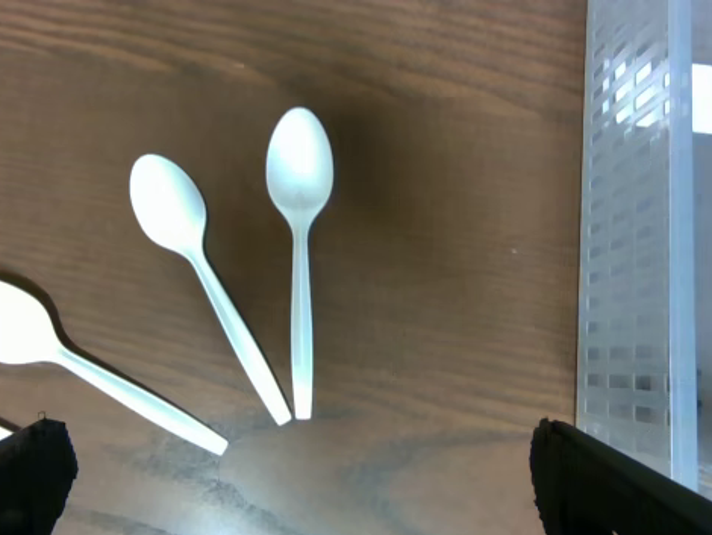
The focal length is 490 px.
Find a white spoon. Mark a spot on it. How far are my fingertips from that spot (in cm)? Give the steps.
Where the fingertips would meet: at (291, 448), depth ≈ 9.5 cm
White spoon: at (300, 153), depth ≈ 27.3 cm
Forward = object depth - fingertip depth = 27.3 - 9.5 = 17.8 cm
Right of the fingertips ≈ 0.3 cm
Down from the fingertips ≈ -10.0 cm
Straight-line distance = sqrt(forward^2 + right^2 + down^2) = sqrt(17.8^2 + 0.3^2 + (-10.0)^2) = 20.4 cm
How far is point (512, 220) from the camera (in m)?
0.281
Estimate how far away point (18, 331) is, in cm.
25.9
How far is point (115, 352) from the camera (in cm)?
26.3
